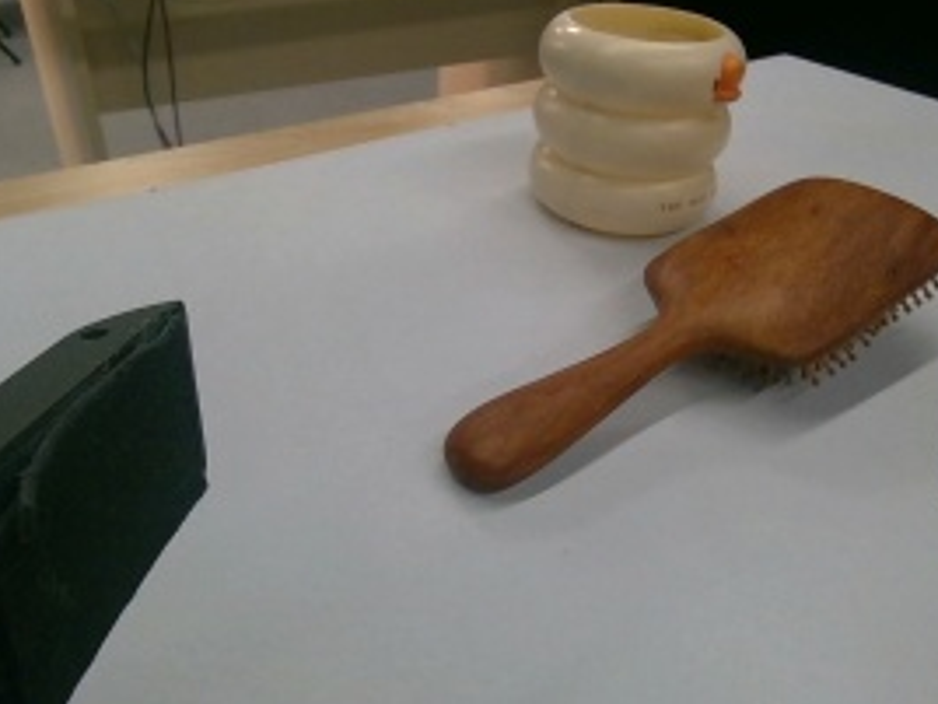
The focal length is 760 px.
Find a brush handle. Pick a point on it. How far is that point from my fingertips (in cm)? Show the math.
Where the fingertips would meet: pixel (561, 329), depth ≈ 11.2 cm
Brush handle: pixel (512, 436), depth ≈ 24.7 cm
Forward = object depth - fingertip depth = 24.7 - 11.2 = 13.5 cm
Right of the fingertips ≈ -0.4 cm
Down from the fingertips ≈ 3.7 cm
Straight-line distance = sqrt(forward^2 + right^2 + down^2) = sqrt(13.5^2 + (-0.4)^2 + 3.7^2) = 14.0 cm
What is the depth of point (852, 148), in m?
0.534
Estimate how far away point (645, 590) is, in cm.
22.0
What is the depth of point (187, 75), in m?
1.509
